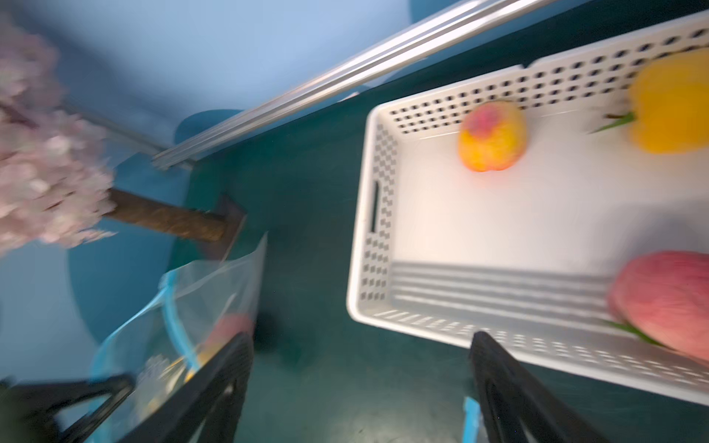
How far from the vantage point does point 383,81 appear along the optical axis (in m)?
0.438

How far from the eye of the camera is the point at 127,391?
216 mm

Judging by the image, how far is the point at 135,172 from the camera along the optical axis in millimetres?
724

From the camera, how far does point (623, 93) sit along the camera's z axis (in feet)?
0.815

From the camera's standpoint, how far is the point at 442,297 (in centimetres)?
31.0

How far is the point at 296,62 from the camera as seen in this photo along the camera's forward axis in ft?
1.445

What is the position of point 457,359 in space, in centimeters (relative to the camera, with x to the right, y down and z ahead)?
(11.7, 14.5, 29.1)

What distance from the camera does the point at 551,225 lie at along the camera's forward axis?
26.8cm

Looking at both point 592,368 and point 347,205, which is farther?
point 347,205

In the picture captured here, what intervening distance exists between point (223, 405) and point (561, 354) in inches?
9.35

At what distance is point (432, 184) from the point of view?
1.146ft

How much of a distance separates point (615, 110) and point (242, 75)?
1.877 ft

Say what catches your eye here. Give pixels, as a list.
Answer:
- blossom tree [46,164]

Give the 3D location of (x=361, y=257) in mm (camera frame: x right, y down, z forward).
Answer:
(8, 38, 295)

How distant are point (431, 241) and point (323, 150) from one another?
274 mm

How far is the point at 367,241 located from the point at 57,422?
0.297 m

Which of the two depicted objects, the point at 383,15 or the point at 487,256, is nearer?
the point at 487,256

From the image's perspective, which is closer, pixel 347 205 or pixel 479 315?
pixel 479 315
